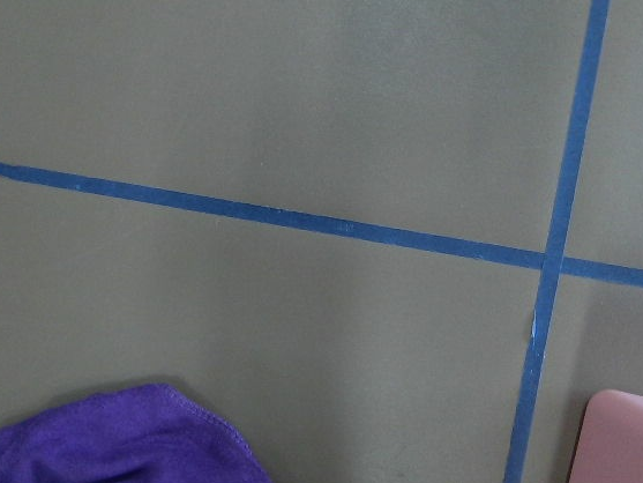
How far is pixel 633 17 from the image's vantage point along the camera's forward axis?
298mm

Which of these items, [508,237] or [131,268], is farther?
[131,268]

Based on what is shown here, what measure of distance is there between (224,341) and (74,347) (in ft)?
0.316

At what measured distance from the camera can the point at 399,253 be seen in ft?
1.024

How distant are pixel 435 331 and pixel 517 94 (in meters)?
0.143

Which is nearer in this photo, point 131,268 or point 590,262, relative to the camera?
point 590,262

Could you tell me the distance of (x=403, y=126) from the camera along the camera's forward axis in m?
0.310

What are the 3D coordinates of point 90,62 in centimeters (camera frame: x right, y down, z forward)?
(-14.2, -10.9, 32.6)

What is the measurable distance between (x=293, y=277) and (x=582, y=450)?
18.7 cm

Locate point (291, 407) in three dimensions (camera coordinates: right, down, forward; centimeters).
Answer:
(-1.8, 10.0, 32.2)

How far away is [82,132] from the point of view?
32.7cm

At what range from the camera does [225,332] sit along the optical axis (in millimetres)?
324

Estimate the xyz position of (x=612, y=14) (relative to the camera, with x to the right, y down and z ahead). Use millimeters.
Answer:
(163, -127, 299)

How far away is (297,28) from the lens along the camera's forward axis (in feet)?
1.030

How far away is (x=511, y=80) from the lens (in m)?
0.304

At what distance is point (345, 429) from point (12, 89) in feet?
0.961

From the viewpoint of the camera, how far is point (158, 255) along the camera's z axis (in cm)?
32.5

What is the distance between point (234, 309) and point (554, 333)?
0.611 feet

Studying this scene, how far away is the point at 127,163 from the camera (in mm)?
325

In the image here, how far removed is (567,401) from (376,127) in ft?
0.627

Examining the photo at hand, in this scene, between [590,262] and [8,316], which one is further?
[8,316]
